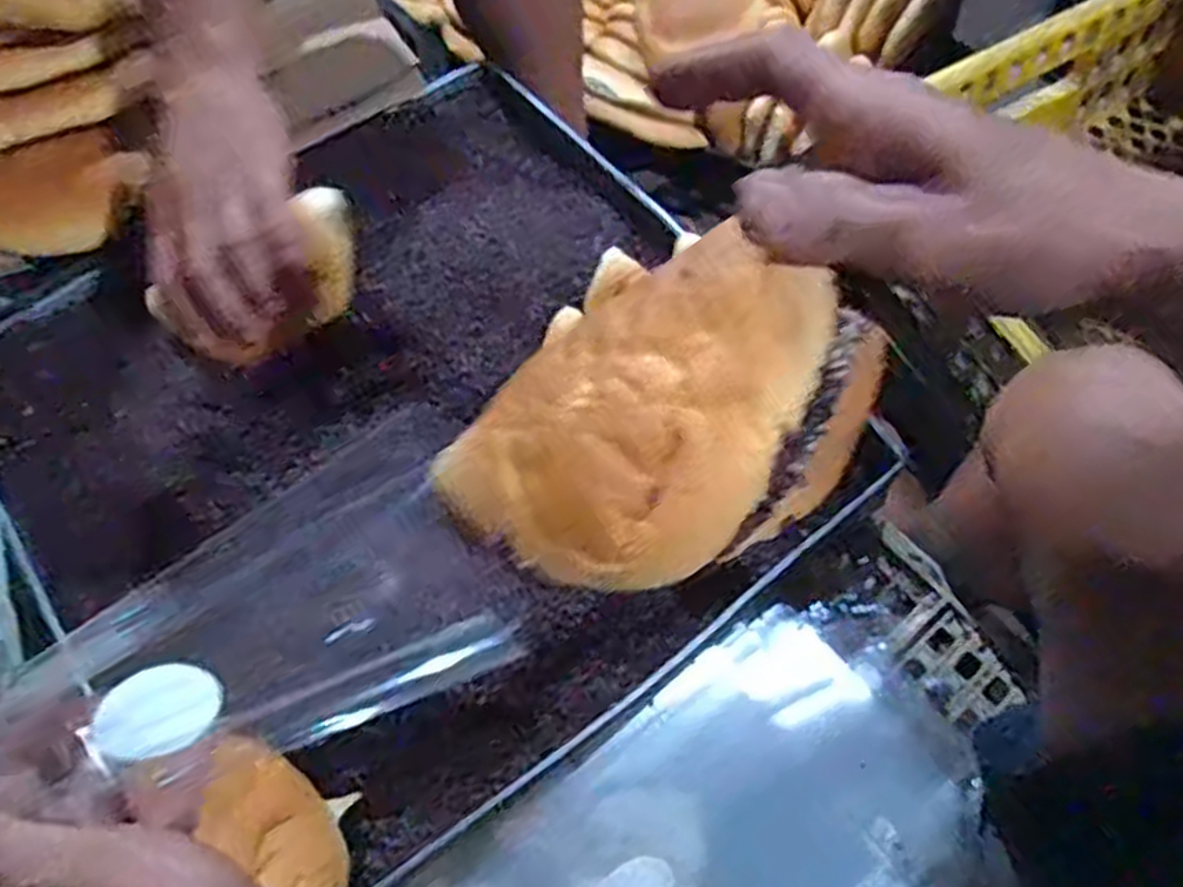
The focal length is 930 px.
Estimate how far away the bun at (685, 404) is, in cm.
26.2
